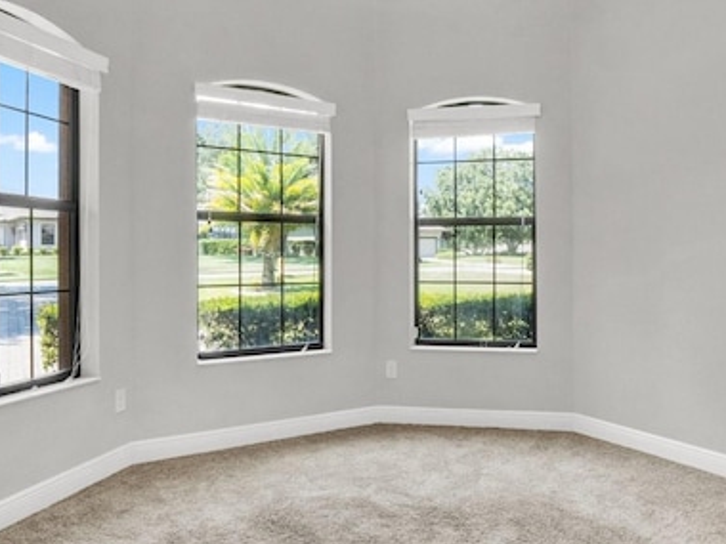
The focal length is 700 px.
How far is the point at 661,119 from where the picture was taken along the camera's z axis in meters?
3.85

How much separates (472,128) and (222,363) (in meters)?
2.18

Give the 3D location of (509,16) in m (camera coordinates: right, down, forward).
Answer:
(0.96, -1.67, 4.47)

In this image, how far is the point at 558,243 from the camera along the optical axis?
443 cm

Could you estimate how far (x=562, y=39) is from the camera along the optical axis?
441cm

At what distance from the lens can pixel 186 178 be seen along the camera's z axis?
161 inches

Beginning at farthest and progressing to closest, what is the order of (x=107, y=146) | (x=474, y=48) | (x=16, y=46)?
1. (x=474, y=48)
2. (x=107, y=146)
3. (x=16, y=46)

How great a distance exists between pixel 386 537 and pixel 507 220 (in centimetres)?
241

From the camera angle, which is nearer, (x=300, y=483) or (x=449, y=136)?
(x=300, y=483)

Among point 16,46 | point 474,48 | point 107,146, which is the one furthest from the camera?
point 474,48

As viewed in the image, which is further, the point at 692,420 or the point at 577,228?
the point at 577,228

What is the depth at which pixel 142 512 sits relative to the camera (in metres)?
3.24

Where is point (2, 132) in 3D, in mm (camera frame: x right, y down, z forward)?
(-1616, -631, 3306)

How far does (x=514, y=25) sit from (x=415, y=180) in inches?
47.0

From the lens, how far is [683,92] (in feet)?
12.2

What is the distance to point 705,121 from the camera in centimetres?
359

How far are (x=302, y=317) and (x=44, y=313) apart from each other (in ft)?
5.19

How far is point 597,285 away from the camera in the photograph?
14.0ft

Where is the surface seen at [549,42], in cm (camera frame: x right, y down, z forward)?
(121, -148, 442)

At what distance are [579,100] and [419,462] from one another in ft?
8.06

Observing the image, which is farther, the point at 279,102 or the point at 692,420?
the point at 279,102

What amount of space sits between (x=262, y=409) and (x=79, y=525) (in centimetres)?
144

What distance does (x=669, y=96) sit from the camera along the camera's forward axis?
3.80m
